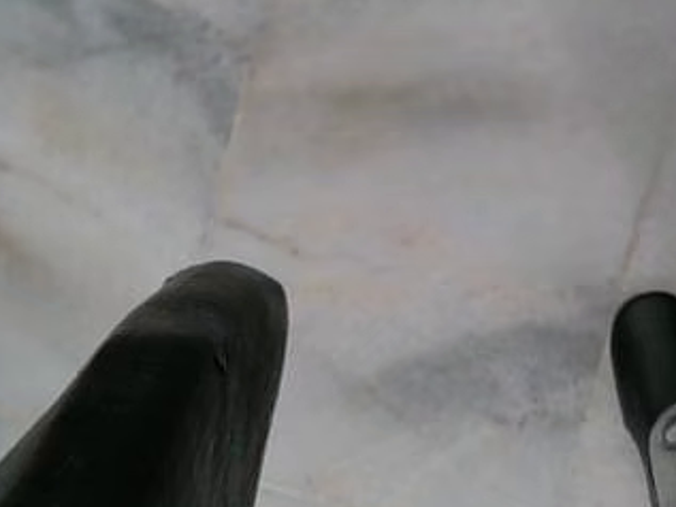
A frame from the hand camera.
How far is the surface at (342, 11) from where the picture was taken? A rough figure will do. ~68 cm.
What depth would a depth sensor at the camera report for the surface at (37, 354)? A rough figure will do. ~74 cm.
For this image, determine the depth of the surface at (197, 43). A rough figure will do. ~71 cm.
